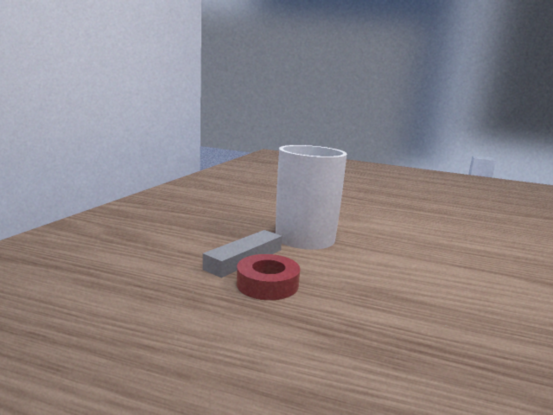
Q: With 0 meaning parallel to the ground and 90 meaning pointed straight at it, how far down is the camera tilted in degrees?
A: 17
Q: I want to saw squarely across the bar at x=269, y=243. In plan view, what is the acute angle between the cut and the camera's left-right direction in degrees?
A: 37
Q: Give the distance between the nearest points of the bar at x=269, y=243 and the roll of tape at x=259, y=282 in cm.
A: 1.2
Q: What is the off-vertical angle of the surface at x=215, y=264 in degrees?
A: 0
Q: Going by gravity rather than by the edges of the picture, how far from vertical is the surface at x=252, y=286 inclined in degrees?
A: 0
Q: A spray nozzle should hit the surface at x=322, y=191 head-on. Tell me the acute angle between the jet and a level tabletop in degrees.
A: 1
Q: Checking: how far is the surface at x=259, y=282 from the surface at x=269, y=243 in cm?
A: 9.7
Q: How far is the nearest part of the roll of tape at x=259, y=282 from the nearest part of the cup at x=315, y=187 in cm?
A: 7.0
